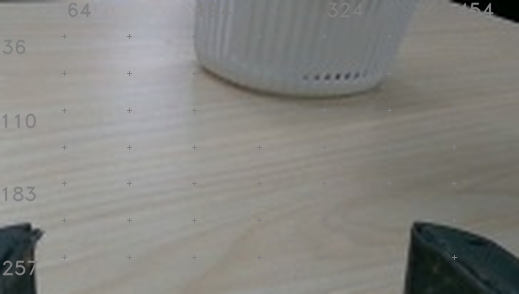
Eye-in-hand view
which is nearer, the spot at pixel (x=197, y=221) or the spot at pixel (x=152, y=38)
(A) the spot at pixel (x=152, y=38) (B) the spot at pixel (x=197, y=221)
B
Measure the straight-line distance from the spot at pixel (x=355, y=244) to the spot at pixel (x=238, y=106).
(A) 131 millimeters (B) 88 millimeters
A
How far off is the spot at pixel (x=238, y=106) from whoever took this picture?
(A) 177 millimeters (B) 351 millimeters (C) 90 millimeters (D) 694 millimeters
B
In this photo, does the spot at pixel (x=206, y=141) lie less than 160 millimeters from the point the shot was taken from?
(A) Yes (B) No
B
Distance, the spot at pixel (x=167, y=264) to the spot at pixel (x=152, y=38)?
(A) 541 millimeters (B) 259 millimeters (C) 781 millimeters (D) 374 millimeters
B
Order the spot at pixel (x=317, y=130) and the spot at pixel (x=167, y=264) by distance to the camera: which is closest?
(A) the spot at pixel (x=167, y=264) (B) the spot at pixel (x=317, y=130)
A
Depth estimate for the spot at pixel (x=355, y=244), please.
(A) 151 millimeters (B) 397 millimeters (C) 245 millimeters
C
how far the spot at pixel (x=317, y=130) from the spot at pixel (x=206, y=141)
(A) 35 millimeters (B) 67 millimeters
B
